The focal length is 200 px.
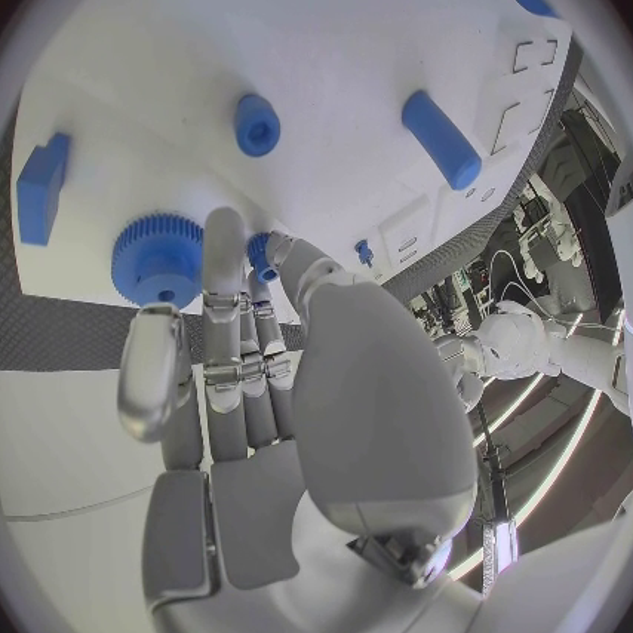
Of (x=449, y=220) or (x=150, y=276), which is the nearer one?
(x=150, y=276)

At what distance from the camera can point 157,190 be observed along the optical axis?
6.6 cm

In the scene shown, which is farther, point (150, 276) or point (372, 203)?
point (372, 203)

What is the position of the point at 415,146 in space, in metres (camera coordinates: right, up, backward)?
(0.055, 0.076, -0.088)

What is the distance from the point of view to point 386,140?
8.3 centimetres

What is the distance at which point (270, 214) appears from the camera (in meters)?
0.109

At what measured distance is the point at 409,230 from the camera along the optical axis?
18.9cm

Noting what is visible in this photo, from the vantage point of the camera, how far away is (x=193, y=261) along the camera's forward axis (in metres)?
0.099

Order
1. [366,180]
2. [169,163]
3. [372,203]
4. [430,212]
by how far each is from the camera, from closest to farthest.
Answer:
[169,163]
[366,180]
[372,203]
[430,212]

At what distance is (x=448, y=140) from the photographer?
2.31 inches

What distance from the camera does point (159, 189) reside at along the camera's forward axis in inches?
2.59

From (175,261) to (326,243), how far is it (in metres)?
0.115

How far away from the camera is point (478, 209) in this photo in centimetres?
21.1

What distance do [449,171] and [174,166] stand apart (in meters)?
0.113

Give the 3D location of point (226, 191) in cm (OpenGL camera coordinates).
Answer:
(-4.5, 5.0, -8.7)

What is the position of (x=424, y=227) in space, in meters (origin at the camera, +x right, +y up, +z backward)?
(0.122, 0.081, -0.199)

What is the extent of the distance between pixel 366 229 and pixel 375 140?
0.090 meters

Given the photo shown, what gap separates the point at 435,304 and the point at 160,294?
2.994 feet

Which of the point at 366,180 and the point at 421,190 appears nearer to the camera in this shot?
the point at 366,180

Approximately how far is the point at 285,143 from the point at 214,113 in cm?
3.1

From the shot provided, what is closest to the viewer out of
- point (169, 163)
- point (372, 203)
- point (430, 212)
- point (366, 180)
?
point (169, 163)

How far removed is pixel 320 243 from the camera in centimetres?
16.0
